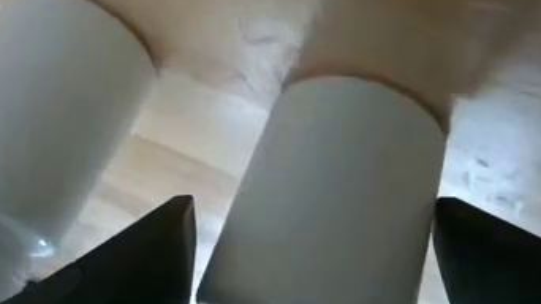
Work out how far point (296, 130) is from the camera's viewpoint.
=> 10.4 cm
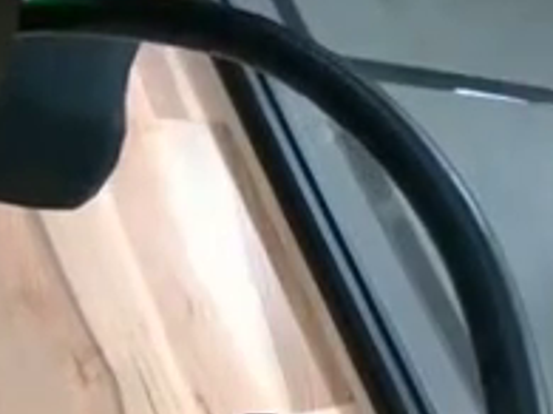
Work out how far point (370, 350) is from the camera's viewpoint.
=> 45.1 cm
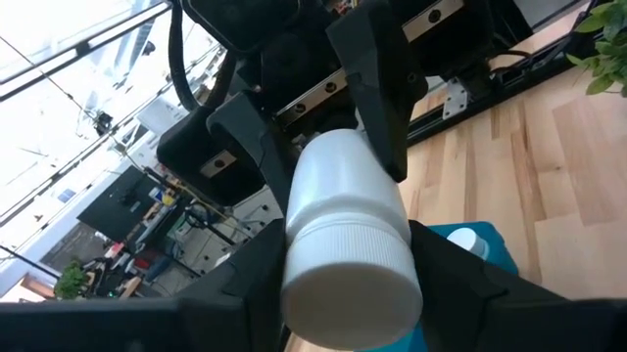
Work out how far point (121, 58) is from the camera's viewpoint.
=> 326.5 cm
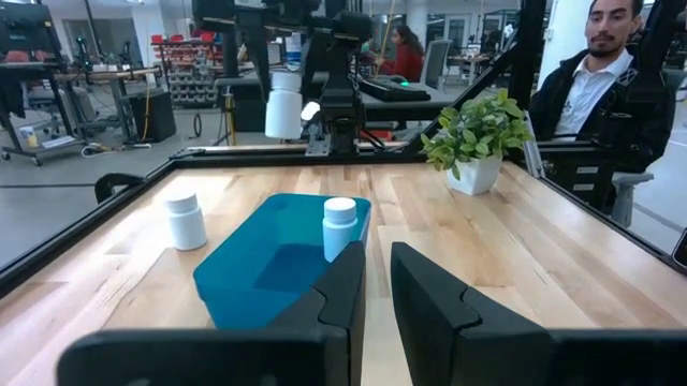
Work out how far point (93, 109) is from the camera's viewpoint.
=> 358.3 cm
